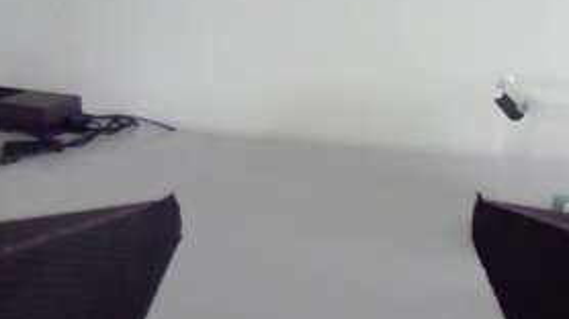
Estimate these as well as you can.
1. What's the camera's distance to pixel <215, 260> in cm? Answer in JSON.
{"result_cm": 44.9}
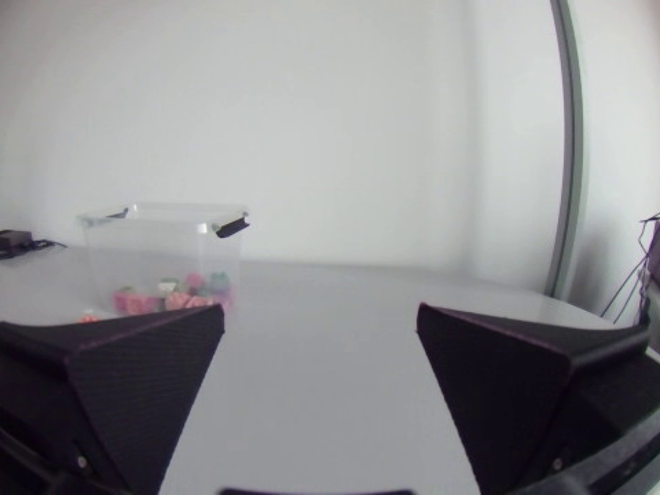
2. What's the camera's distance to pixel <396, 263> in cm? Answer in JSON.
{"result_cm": 82.7}
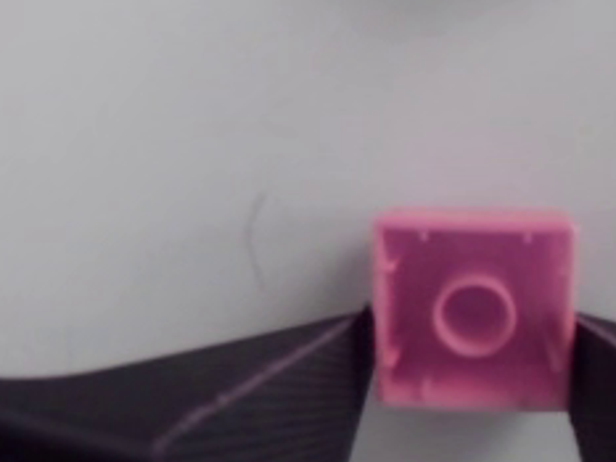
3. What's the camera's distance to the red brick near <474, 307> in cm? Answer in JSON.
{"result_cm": 8.9}
